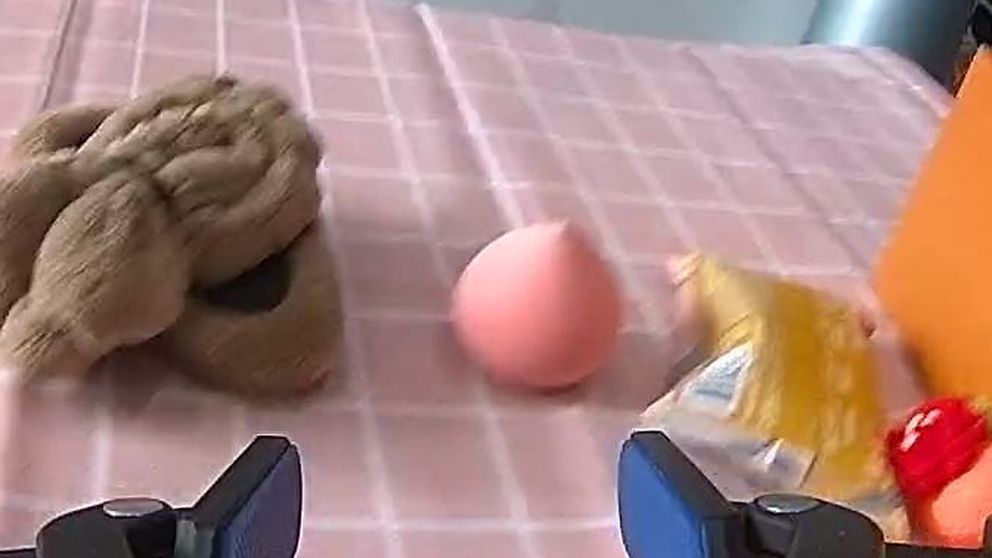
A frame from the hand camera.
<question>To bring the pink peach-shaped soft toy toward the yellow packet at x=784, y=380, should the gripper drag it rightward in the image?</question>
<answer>Yes.</answer>
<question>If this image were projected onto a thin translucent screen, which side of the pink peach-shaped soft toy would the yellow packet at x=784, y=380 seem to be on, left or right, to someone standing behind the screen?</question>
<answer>Left.</answer>
